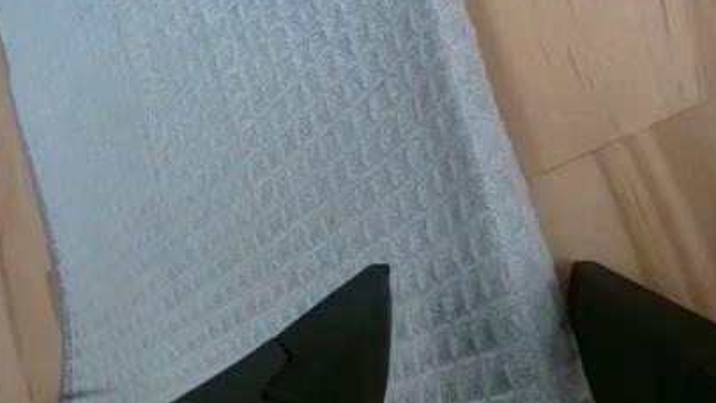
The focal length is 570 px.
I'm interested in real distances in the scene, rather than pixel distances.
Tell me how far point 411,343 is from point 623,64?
7.0 cm

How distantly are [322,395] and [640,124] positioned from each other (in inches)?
2.43

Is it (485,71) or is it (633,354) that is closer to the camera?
(633,354)

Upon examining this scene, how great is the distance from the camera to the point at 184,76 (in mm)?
159

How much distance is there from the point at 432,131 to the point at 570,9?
0.034m

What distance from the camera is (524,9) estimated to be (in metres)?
0.094

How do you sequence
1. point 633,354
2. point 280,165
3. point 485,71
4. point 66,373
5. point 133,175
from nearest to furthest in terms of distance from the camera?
1. point 633,354
2. point 485,71
3. point 280,165
4. point 133,175
5. point 66,373

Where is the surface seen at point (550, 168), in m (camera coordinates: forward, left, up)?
(0.096, -0.033, 0.006)

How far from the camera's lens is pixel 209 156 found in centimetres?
15.7

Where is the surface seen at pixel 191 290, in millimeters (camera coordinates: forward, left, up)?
(169, 45, -25)

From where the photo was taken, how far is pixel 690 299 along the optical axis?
84 mm

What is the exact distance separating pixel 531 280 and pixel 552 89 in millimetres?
35

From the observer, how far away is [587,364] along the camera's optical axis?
0.093 m

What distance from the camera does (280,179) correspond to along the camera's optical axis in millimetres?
140

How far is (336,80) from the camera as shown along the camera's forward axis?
12.6cm

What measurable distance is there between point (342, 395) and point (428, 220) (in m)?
0.050

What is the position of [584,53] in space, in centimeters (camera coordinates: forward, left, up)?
(8.9, -3.7, 2.4)

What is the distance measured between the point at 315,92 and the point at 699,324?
0.089 m

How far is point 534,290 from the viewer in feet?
0.336

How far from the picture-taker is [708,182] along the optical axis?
80mm

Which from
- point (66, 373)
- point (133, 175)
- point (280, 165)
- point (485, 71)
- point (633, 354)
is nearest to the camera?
point (633, 354)

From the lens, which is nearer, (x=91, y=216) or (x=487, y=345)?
(x=487, y=345)

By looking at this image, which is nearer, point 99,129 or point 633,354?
point 633,354
